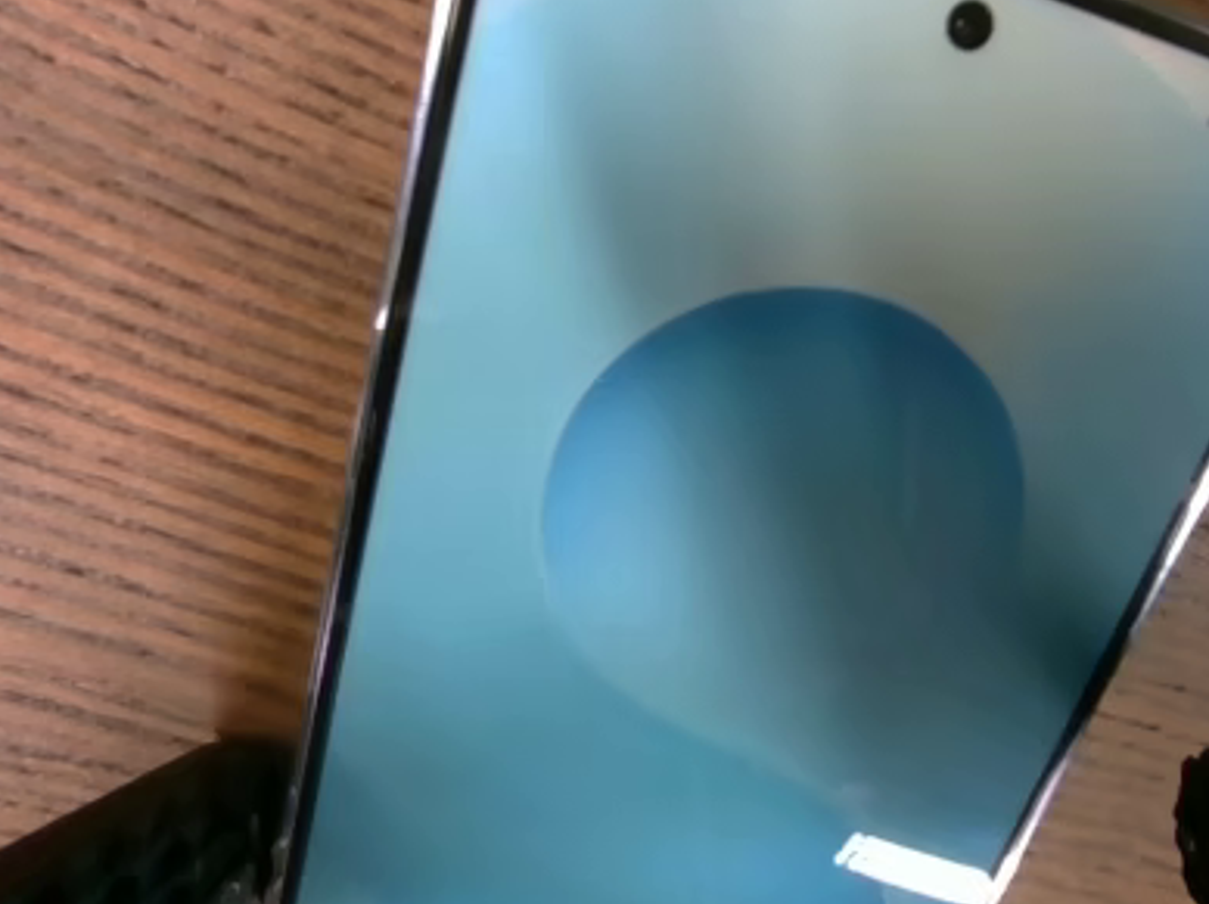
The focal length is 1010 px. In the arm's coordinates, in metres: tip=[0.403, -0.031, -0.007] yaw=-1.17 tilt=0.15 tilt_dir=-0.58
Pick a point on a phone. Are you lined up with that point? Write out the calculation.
Phone: at (871, 219)
Going straight down, the gripper lands at: (733, 787)
Offset right in the picture ≈ 0.010 m
Offset up in the picture ≈ 0.054 m
Picture right, in the arm's axes = (cos(yaw), sin(yaw)) = (cos(-1.17), sin(-1.17)) = (0.390, -0.921)
Picture up, in the arm's axes = (-sin(yaw), cos(yaw)) = (0.921, 0.390)
Move = offset right × picture right + offset up × picture up = 0.010 × (0.390, -0.921) + 0.054 × (0.921, 0.390) = (0.054, 0.012) m
Goal = tip + move = (0.403, -0.031) + (0.054, 0.012) = (0.457, -0.019) m
Length of the move = √(0.054² + 0.012²) = 0.055 m
Lined up (within 0.02 m)? 0.055 ≥ 0.02, so no
